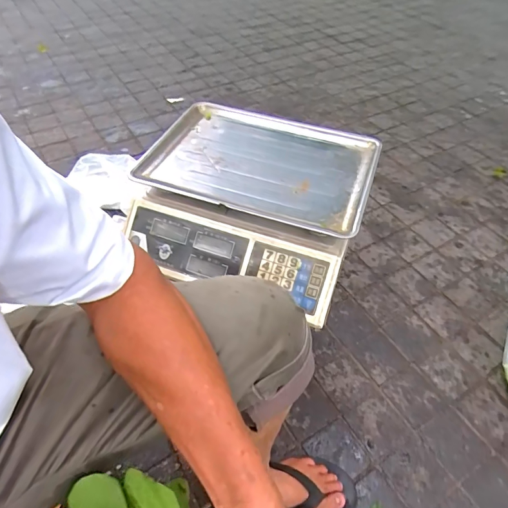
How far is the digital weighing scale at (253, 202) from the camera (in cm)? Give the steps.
Endpoints: (136, 162), (354, 236)
Actual size ~ 35.7 cm
Apparent size = sqrt((354 - 136)**2 + (236 - 162)**2) = 230 px
Focal length ~ 390 px
Distance = focal length * actual size / apparent size = 390 * 35.7 / 230 = 60.5 cm
